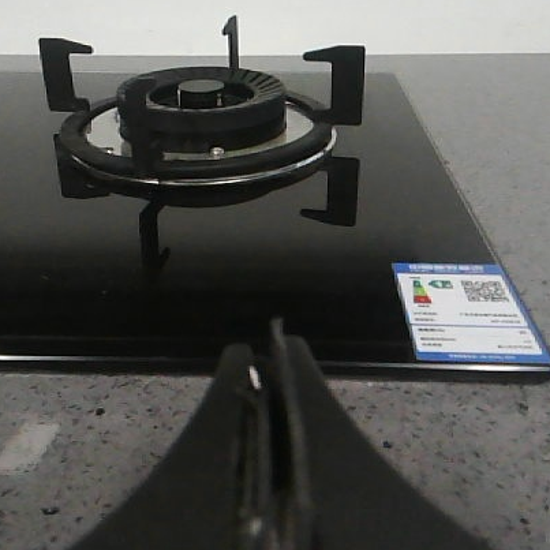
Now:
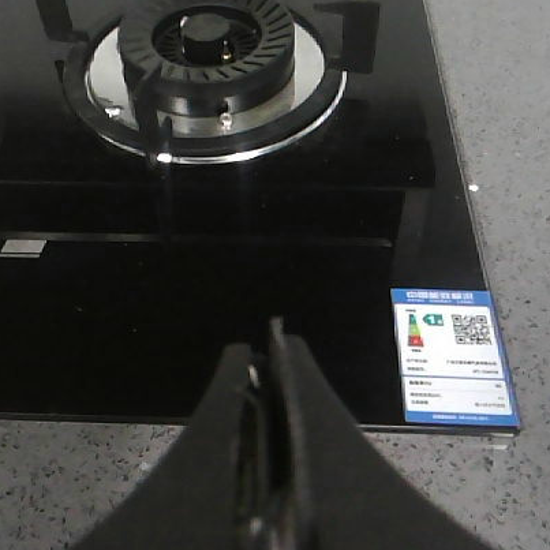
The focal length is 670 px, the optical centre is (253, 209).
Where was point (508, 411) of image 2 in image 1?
[538, 351]
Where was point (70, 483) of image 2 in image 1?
[6, 425]
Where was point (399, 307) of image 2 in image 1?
[401, 275]
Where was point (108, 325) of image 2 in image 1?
[76, 292]
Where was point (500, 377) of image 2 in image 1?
[523, 325]
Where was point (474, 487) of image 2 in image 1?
[508, 429]
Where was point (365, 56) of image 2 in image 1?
[353, 107]
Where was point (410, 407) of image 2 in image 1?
[421, 348]
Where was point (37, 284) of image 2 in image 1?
[3, 263]
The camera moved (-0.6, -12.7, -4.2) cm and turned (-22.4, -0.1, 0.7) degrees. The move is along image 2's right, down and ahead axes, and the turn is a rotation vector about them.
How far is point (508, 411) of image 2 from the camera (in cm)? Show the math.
Same point in image 1: (538, 351)
Lens distortion: small
Without the rotation = (538, 351) rotated by (22.4, 0.1, -0.7) degrees = (538, 82)
Shift in y = 82 - 411 = -329 px
Pixels from centre = 82 - 209 = -127 px
Depth = (focal length * move down - pixels from centre * move ahead) / shift = (670 * (-12.7) - (-127) * (-4.2)) / (-329) = (-8509 - 533.4) / (-329) = -9042.4 / (-329) = 27.5 cm
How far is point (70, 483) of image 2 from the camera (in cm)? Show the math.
Same point in image 1: (6, 425)
Lens distortion: small
Without the rotation = (6, 425) rotated by (22.4, 0.1, -0.7) degrees = (20, 159)
Shift in y = 159 - 483 = -324 px
Pixels from centre = 159 - 209 = -50 px
Depth = (focal length * move down - pixels from centre * move ahead) / shift = (670 * (-12.7) - (-50) * (-4.2)) / (-324) = (-8509 - 210) / (-324) = -8719 / (-324) = 26.9 cm
